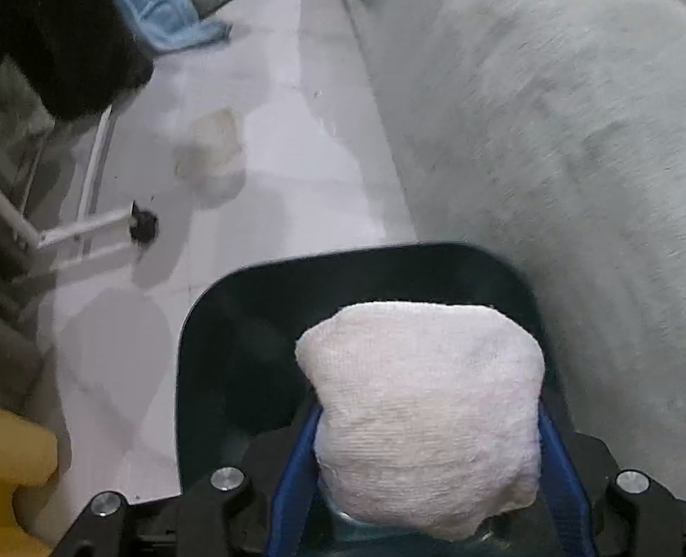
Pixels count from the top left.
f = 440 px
Depth to the point at (186,448), please.
approx. 22.9 cm

Based on this photo, what's the distance between the floor near (288,96) and the bed near (610,96)?
approx. 69.5 cm

How far are the point at (117,406) and the dark blue bin near (359,281) from each other?
approx. 44.3 cm

